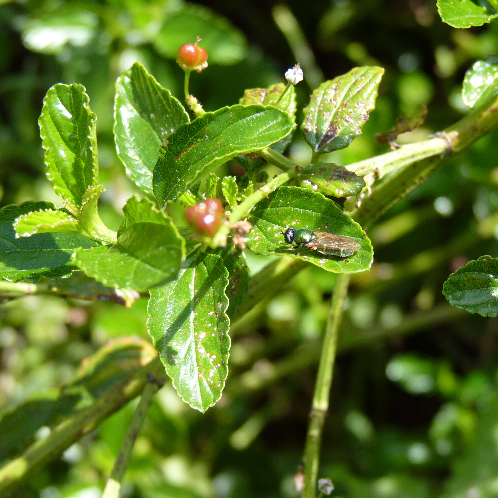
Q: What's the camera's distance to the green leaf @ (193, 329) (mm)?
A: Depth: 102 mm.
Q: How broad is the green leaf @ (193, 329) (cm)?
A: Close to 1.0 cm.
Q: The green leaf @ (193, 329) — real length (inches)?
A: Somewhere around 0.7 in.
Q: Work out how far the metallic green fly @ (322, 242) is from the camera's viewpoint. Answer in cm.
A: It's 10.1 cm away.
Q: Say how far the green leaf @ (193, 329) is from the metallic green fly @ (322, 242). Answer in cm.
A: Around 1.9 cm, point to point.
